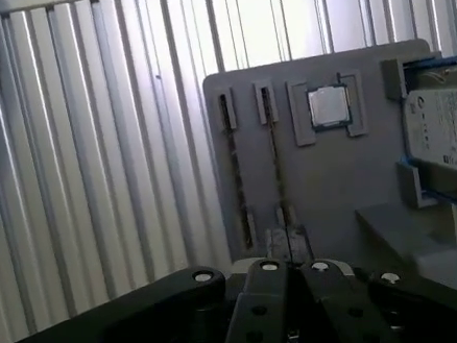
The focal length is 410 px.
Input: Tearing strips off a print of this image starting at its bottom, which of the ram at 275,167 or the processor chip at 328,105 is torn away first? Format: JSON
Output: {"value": "the ram"}
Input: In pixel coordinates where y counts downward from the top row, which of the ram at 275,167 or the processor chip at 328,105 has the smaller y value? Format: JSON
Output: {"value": "the processor chip"}
